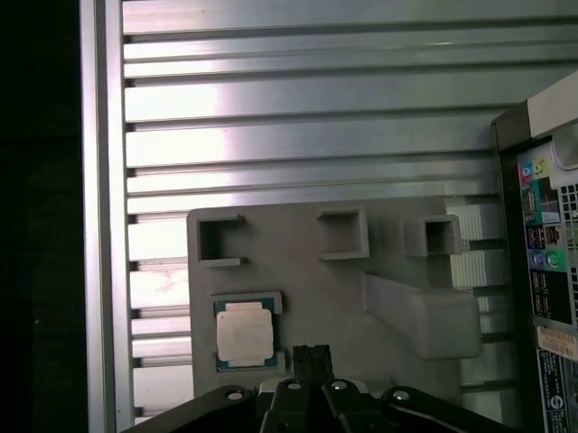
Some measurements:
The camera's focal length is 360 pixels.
Input: how far apart the spot at (x=425, y=41) and the spot at (x=343, y=176)
In inches, please.
Output: 5.7 in
Input: Please tell me the depth of the spot at (x=496, y=61) as seen from the camera. In inches, please.
Output: 12.5 in
Input: Where in the image can you see the cpu? If it isn't there, say 'null'.
Output: (x=243, y=332)
